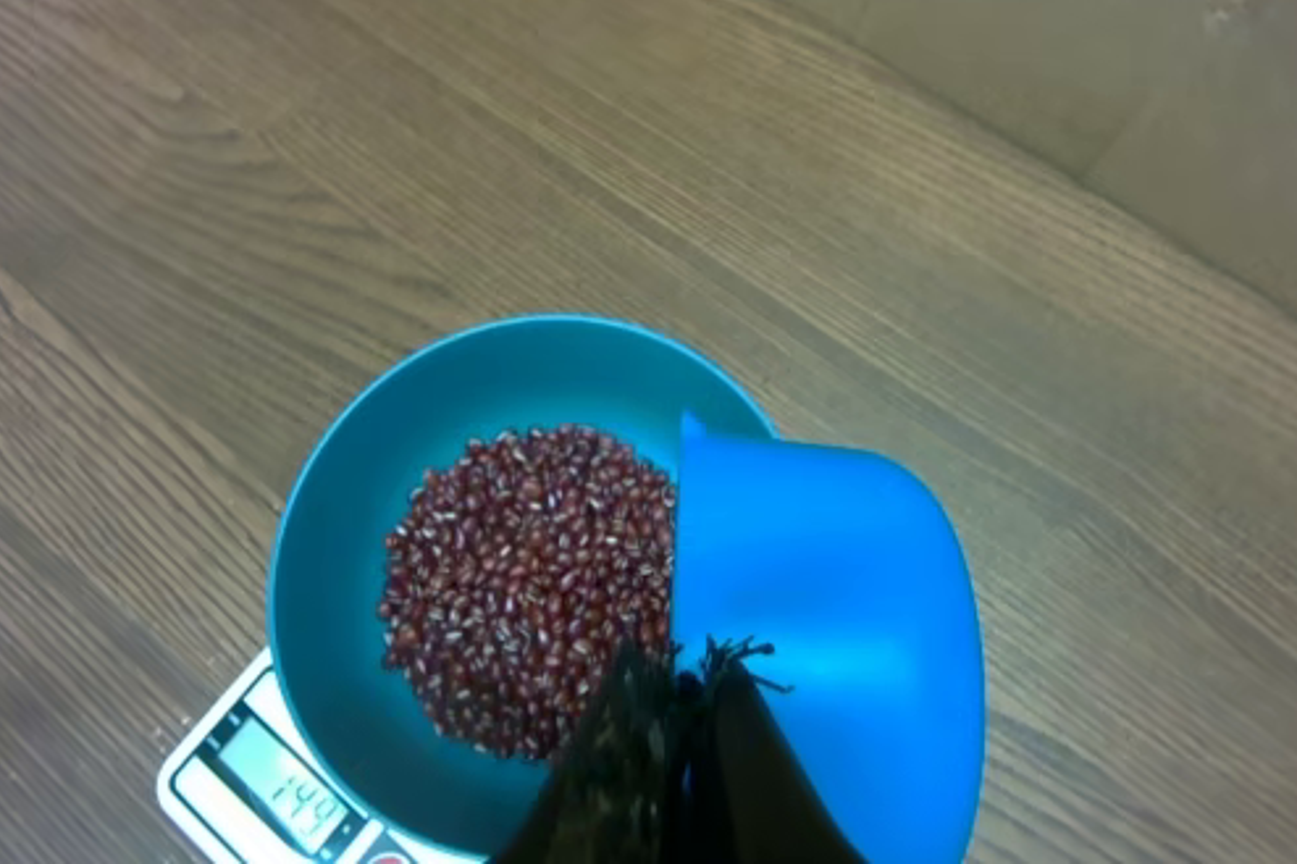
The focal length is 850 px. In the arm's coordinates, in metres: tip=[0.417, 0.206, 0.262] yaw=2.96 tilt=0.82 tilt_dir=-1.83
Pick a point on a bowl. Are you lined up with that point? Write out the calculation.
Bowl: pixel (534, 368)
Where the gripper would land if lowered straight down: (645, 722)
Error right in the image ~ -0.046 m
Error up in the image ~ 0.120 m
Image right, in the arm's axes = (cos(yaw), sin(yaw)) = (cos(2.96), sin(2.96)) = (-0.984, 0.181)
Image up, in the arm's axes = (-sin(yaw), cos(yaw)) = (-0.181, -0.984)
Move = error right * image right + error up * image up = -0.046 * (-0.984, 0.181) + 0.120 * (-0.181, -0.984) = (0.024, -0.126) m
Target = tip + move = (0.417, 0.206) + (0.024, -0.126) = (0.441, 0.080) m
Distance to move = sqrt(0.024**2 + (-0.126)**2) = 0.128 m
Lined up (within 0.02 m)? 0.128 >= 0.02, so no
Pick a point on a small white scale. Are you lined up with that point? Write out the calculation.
Small white scale: pixel (248, 797)
Where the gripper would land if lowered straight down: (645, 722)
Error right in the image ~ -0.145 m
Error up in the image ~ -0.028 m
Image right, in the arm's axes = (cos(yaw), sin(yaw)) = (cos(2.96), sin(2.96)) = (-0.984, 0.181)
Image up, in the arm's axes = (-sin(yaw), cos(yaw)) = (-0.181, -0.984)
Move = error right * image right + error up * image up = -0.145 * (-0.984, 0.181) + (-0.028) * (-0.181, -0.984) = (0.148, 0.001) m
Target = tip + move = (0.417, 0.206) + (0.148, 0.001) = (0.565, 0.207) m
Distance to move = sqrt(0.148**2 + 0.001**2) = 0.148 m
Lined up (within 0.02 m)? 0.148 >= 0.02, so no
